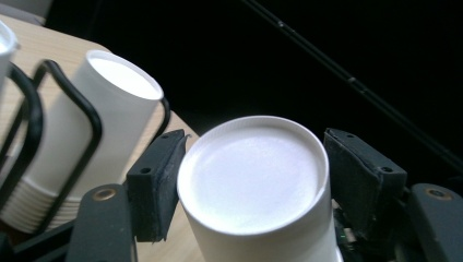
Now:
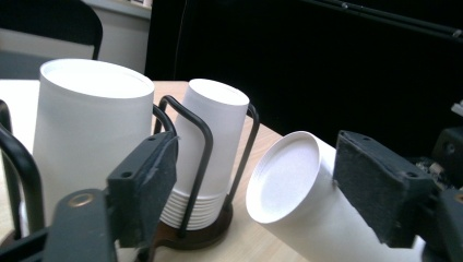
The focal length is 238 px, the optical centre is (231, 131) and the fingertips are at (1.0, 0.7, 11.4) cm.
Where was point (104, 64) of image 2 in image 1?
out of view
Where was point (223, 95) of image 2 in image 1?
[131, 82]
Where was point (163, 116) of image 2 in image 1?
[28, 87]
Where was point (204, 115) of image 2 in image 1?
[98, 101]
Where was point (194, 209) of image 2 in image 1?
[61, 211]
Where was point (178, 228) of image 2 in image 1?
[32, 233]
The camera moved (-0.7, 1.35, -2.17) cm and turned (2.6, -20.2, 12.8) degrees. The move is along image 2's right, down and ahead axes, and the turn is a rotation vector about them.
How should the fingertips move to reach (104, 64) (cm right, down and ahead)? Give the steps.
Same point in image 1: out of view, so can't triangulate
Estimated depth: about 14.9 cm
Right of the camera = (x - centre x) * depth / focal length = (104 - 231) * 14.9 / 238 = -8.0 cm
Down from the camera = (y - centre y) * depth / focal length = (64 - 131) * 14.9 / 238 = -4.2 cm
From the fingertips = (right, down, depth) - fingertips = (-8.0, -4.2, 14.9) - (1.0, 0.7, 11.4) = (-9.0, -4.9, 3.5) cm
Between the fingers? no
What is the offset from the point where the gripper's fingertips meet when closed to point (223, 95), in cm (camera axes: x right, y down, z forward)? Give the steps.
Same point in image 1: (131, 82)
Lens distortion: small
Corrected for the turn = (131, 82) rotated by (-2.6, 20.2, -12.8) degrees = (214, 109)
Shift in y = 109 - 95 = 14 px
Pixels from centre = 109 - 131 = -22 px
Depth = (focal length * move down - pixels from centre * move ahead) / shift = (238 * 1.35 - (-22) * (-2.17)) / 14 = (321.3 - 47.74) / 14 = 273.56 / 14 = 19.5 cm
Right of the camera = (x - centre x) * depth / focal length = (223 - 231) * 19.5 / 238 = -0.7 cm
Down from the camera = (y - centre y) * depth / focal length = (95 - 131) * 19.5 / 238 = -2.9 cm
From the fingertips = (right, down, depth) - fingertips = (-0.7, -2.9, 19.5) - (1.0, 0.7, 11.4) = (-1.7, -3.6, 8.1) cm
Between the fingers? no
